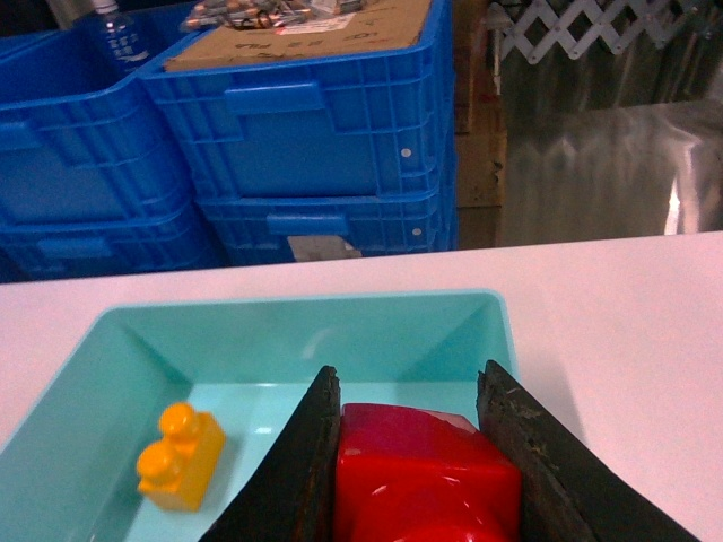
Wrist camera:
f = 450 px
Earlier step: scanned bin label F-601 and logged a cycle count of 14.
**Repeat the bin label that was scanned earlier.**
The scanned bin label was F-601.

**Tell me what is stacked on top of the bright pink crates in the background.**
The crates are blue, not pink; cardboard is on top.

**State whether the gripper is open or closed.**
Closed around a red object

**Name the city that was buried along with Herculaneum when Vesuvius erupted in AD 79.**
Pompeii

**What is the Euclidean distance between the red block at column 424, row 473 and the spot at column 497, row 302? In inches, please.**
9.9

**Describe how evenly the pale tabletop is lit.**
Fairly evenly, with soft light

